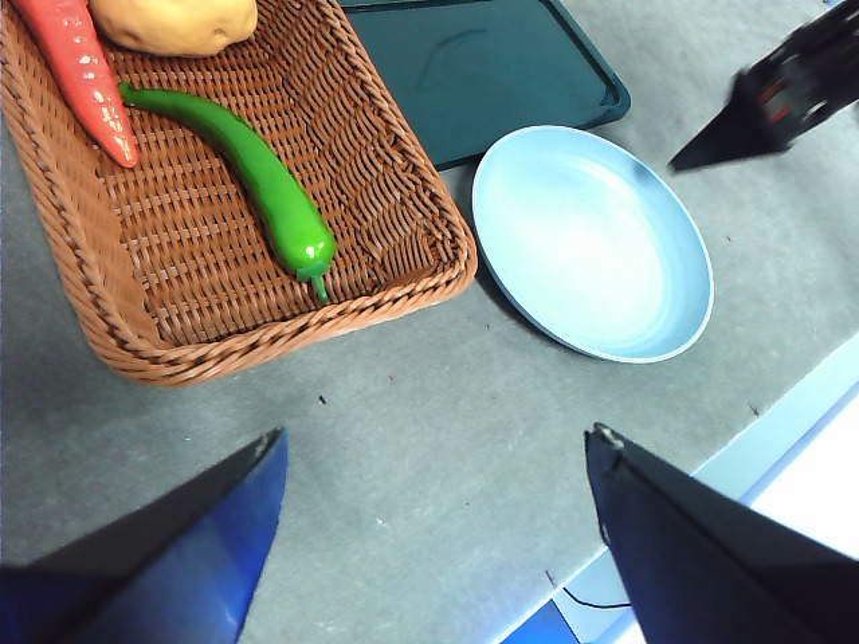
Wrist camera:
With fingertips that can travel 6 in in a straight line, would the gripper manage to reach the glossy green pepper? No.
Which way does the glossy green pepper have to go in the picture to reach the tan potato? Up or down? up
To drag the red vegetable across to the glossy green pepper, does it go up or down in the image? down
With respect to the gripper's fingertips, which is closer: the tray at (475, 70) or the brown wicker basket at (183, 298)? brown wicker basket
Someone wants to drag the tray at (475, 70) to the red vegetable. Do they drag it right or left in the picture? left
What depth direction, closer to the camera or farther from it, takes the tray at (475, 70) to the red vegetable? closer
